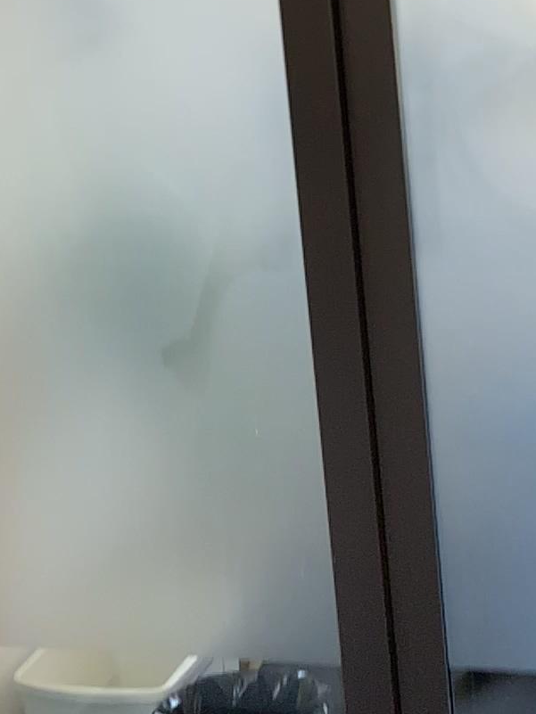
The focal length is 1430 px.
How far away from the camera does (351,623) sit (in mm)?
2239

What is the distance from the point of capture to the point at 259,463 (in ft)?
7.36

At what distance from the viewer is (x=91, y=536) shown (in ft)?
7.80

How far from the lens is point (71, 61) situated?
2.14 meters

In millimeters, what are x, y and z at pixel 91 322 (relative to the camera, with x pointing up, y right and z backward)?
(56, -273, -2271)

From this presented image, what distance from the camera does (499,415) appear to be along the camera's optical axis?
2.10 metres

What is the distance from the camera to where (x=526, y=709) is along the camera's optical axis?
9.75 feet

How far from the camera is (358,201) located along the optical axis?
2024 mm

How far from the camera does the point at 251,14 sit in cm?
202

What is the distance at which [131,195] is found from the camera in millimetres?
2173
